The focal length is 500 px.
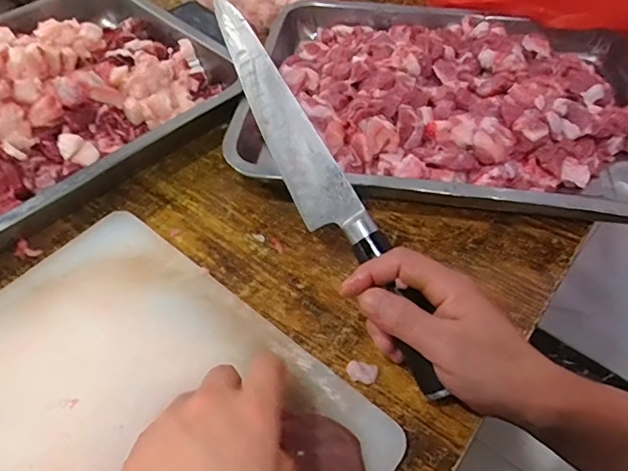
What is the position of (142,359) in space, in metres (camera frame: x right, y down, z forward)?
(-0.115, 0.083, 0.343)

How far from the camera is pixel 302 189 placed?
0.355m

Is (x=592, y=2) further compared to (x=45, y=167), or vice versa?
(x=592, y=2)

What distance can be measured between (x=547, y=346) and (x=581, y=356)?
2.63 inches

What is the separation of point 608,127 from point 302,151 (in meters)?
0.289

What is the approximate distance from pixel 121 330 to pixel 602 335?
94.1 cm

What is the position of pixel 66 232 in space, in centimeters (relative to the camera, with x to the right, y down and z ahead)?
(-20.6, -0.2, 42.3)

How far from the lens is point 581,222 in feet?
1.348

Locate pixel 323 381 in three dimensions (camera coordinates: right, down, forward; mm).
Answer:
(6, 95, 329)

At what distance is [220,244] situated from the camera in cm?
41.3

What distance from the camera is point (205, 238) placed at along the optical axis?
417 millimetres

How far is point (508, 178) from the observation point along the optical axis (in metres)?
0.408

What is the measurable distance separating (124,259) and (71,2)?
0.380 meters

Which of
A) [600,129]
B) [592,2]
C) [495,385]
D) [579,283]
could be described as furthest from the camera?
[579,283]

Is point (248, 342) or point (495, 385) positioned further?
point (248, 342)

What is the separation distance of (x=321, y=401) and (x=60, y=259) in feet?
0.740

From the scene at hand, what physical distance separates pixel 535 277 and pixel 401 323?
0.158m

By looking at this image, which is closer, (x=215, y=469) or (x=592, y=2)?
(x=215, y=469)

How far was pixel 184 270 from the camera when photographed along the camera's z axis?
1.255 ft

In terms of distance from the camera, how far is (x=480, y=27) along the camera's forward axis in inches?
20.74

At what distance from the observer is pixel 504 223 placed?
0.419m

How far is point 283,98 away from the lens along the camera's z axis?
0.369 meters

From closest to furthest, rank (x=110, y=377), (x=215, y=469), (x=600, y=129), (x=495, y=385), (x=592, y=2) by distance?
1. (x=215, y=469)
2. (x=495, y=385)
3. (x=110, y=377)
4. (x=600, y=129)
5. (x=592, y=2)
